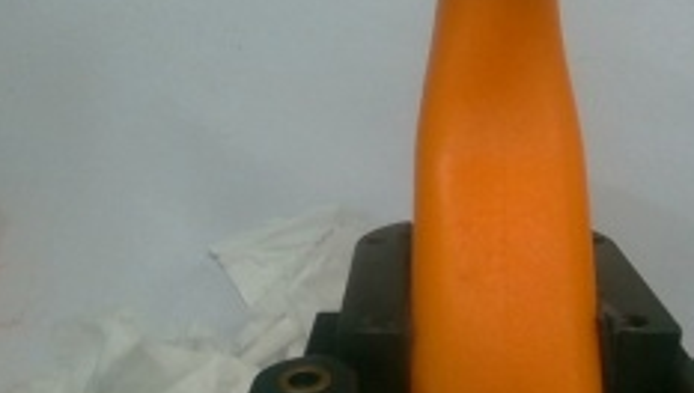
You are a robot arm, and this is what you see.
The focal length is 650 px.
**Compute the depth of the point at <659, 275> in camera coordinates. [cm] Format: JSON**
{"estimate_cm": 17.0}

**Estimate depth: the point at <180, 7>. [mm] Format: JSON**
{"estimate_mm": 291}

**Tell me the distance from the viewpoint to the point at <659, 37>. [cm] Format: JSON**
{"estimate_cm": 22.0}

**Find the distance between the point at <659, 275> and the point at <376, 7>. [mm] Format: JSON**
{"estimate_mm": 153}

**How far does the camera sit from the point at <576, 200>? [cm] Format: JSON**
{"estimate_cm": 8.2}

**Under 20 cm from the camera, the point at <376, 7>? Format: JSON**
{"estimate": false}

